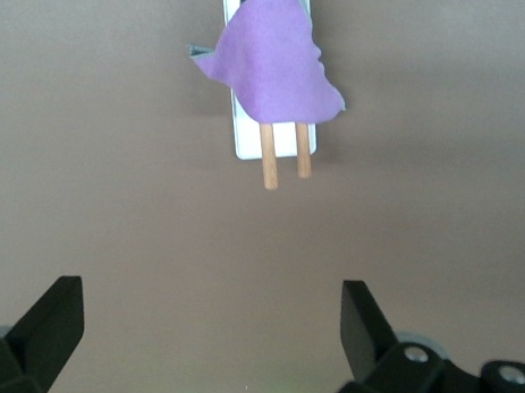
The end effector reaches the rack located at x=269, y=159 with its fingertips after moving 4cm right, 1cm up and 30cm forward.
The end effector reaches the towel located at x=273, y=71 with its fingertips after moving 4cm right, 10cm up and 28cm forward.
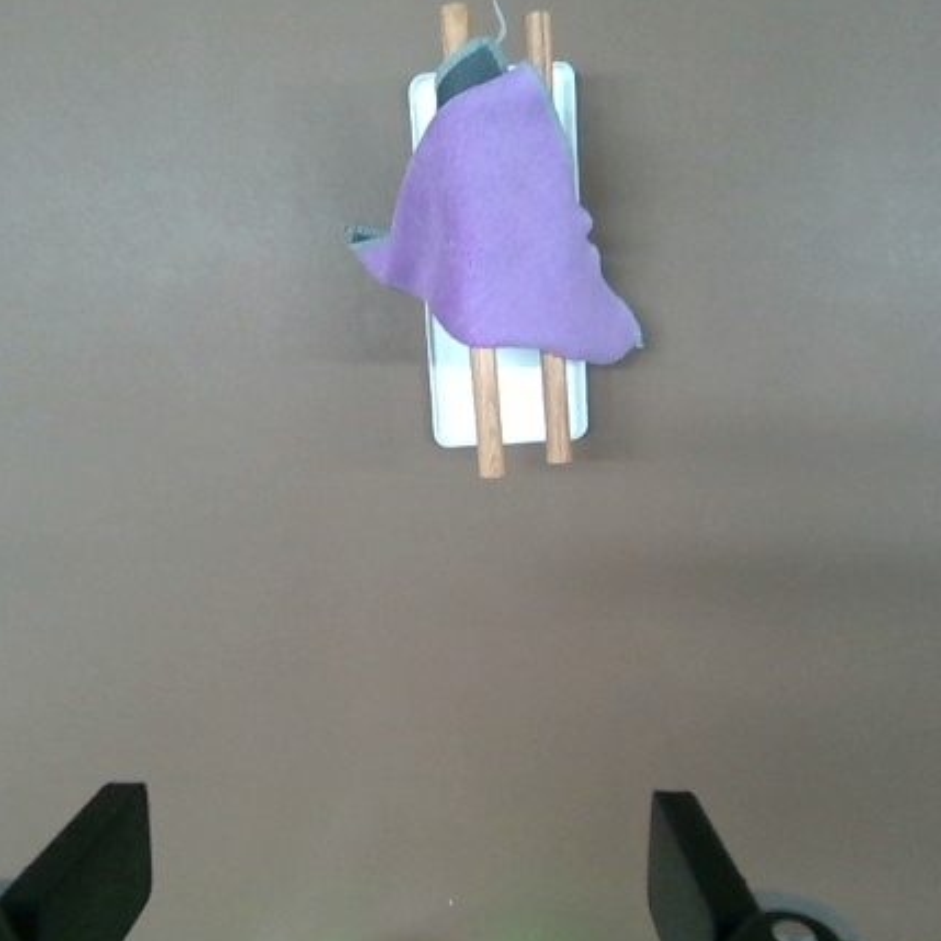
The end effector reaches the towel located at x=496, y=240 with its fingertips after moving 3cm right, 18cm up and 30cm forward.
